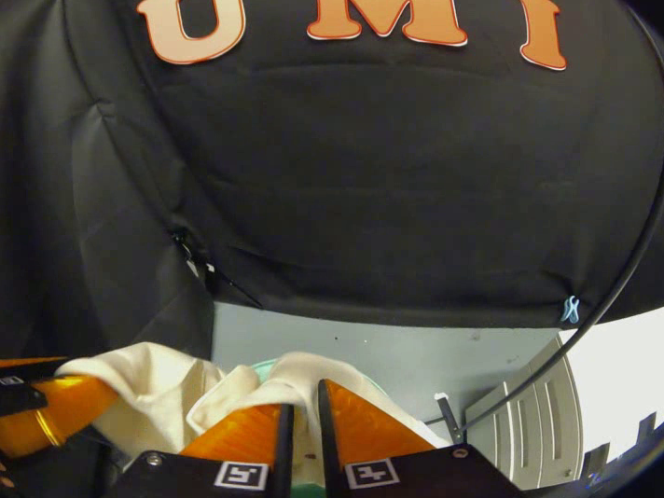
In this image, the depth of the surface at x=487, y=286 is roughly 1.052 m.
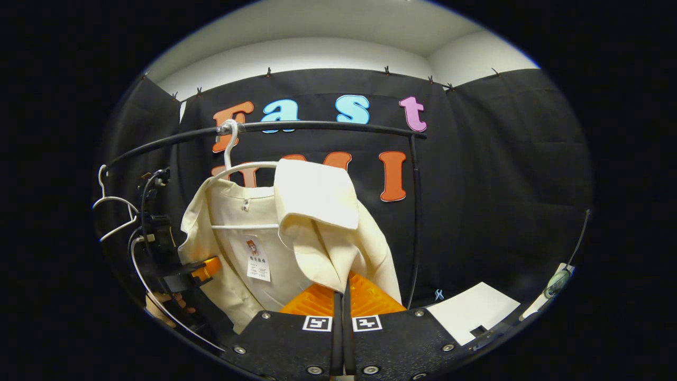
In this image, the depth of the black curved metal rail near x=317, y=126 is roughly 0.285 m.
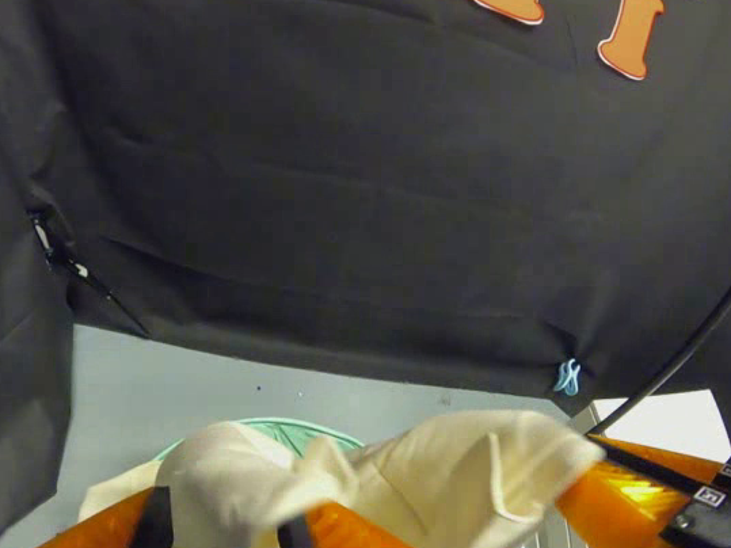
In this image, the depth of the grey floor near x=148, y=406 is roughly 0.995 m.
